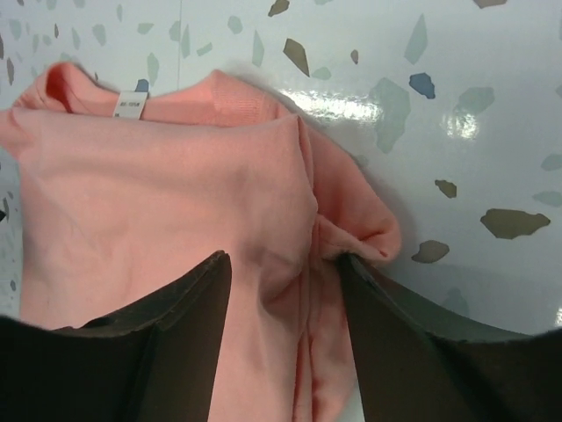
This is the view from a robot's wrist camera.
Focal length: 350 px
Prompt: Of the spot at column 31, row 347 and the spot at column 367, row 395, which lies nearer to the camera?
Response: the spot at column 31, row 347

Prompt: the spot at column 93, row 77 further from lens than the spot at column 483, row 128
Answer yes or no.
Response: yes

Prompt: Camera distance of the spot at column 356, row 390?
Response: 16.3 cm

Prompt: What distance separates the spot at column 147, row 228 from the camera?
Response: 18.9 cm

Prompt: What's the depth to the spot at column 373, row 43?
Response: 12.8 cm

